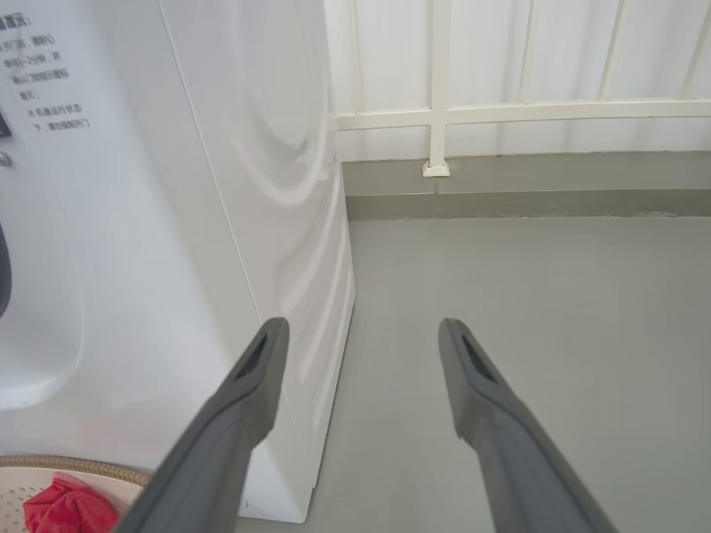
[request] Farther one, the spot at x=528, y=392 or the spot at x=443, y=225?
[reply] spot at x=443, y=225
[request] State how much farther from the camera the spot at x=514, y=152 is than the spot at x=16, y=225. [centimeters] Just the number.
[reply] 97.5
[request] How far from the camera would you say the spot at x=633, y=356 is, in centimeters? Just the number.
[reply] 60.8
